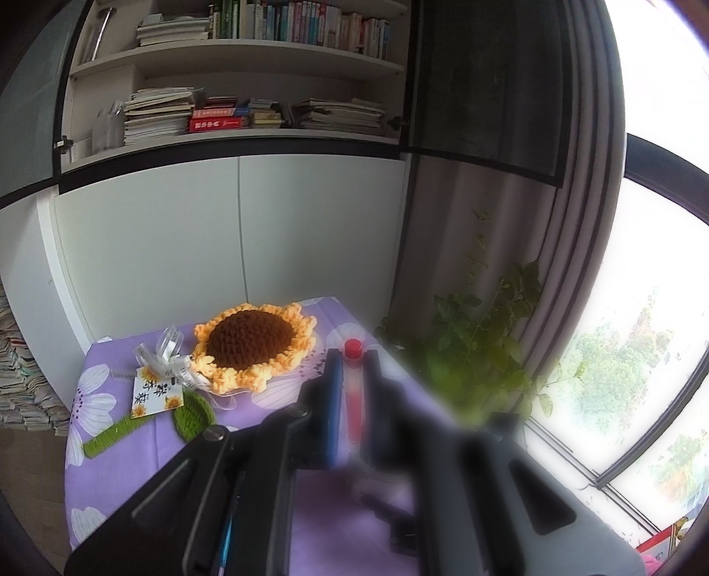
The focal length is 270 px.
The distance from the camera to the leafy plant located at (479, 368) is 651 mm.
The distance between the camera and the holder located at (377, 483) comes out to 192 mm.
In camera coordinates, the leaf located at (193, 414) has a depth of 290 mm.
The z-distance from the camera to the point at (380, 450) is 68 mm.
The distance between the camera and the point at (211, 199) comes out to 567 mm.
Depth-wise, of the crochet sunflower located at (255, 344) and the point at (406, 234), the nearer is the crochet sunflower located at (255, 344).
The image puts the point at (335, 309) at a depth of 583 mm.
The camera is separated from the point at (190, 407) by 295 mm.
